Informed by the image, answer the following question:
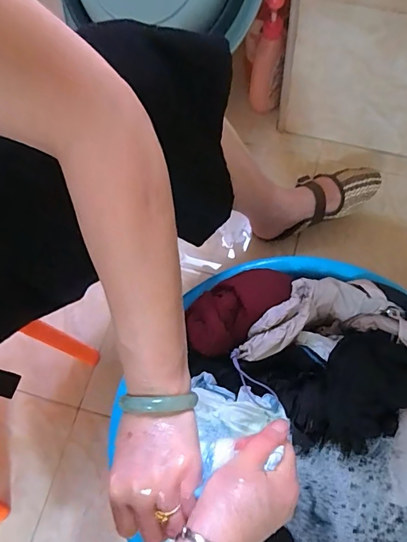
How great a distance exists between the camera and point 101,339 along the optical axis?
769mm

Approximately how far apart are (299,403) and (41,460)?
18.54 inches

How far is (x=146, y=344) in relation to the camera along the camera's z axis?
321 mm

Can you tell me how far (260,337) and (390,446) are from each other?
0.224 metres

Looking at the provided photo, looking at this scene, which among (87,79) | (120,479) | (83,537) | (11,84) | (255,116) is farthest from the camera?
(255,116)

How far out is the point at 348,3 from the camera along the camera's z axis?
0.591 m

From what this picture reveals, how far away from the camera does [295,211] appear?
699 millimetres

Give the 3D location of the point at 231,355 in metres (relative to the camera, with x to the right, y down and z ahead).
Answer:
(0.038, 0.113, 0.526)

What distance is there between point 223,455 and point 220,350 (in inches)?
8.23

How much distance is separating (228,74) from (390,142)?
0.533 m

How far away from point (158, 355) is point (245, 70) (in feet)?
2.657

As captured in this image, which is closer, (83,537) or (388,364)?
(388,364)

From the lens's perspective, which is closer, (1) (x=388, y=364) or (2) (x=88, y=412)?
(1) (x=388, y=364)

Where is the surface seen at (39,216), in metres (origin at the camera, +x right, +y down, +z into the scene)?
(-0.168, -0.053, 0.448)

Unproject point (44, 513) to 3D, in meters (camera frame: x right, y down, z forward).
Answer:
(-0.260, 0.403, 0.663)

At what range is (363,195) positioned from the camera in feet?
2.328

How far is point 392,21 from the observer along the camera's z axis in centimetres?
60.5

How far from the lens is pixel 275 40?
30.42 inches

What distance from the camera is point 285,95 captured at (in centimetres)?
81.9

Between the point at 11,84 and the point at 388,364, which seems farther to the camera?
the point at 388,364

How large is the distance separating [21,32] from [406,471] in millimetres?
559

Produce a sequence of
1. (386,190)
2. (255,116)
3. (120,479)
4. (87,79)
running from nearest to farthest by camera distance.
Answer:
1. (87,79)
2. (120,479)
3. (386,190)
4. (255,116)

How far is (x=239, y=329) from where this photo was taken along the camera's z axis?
1.725ft
